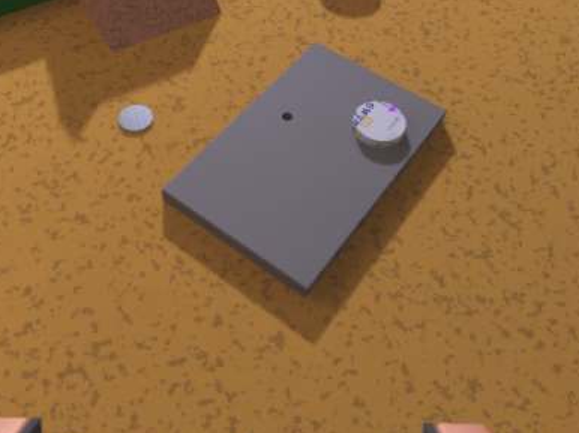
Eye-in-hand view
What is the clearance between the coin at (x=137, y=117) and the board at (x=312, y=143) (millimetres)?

46

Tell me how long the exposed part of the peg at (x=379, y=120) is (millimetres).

7

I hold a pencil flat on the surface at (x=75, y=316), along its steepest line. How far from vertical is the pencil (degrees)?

90

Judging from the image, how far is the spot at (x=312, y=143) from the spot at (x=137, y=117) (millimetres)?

118

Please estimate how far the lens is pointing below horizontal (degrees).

58

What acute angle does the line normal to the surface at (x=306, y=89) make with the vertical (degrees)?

0

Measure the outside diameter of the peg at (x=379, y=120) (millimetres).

33

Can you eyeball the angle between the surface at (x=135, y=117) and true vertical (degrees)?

90

